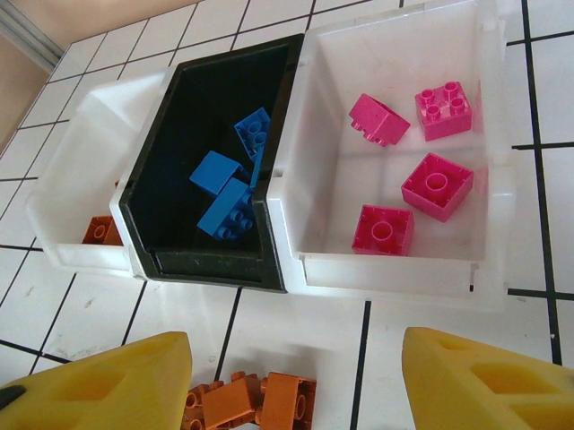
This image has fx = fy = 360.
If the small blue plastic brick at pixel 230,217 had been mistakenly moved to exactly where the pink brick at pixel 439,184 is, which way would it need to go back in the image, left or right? Left
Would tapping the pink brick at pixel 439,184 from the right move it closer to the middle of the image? Yes
